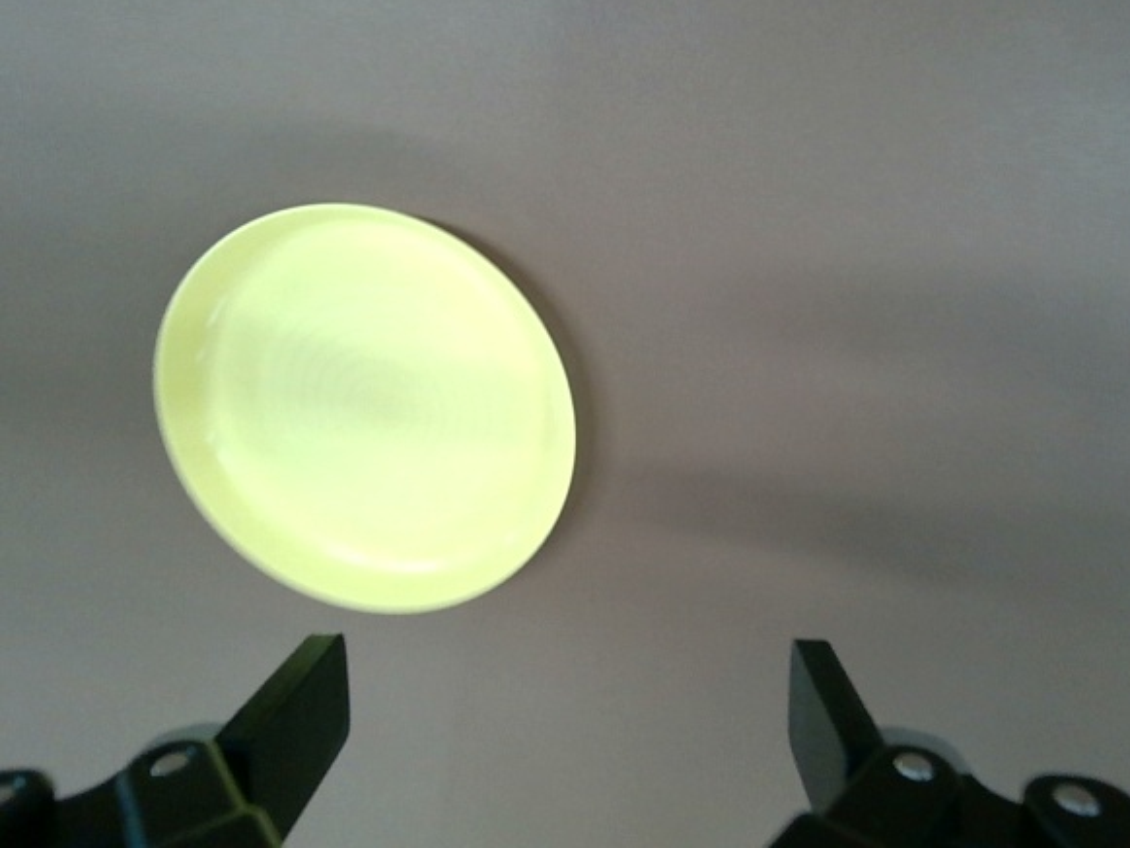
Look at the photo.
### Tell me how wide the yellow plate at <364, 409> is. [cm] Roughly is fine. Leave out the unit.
18

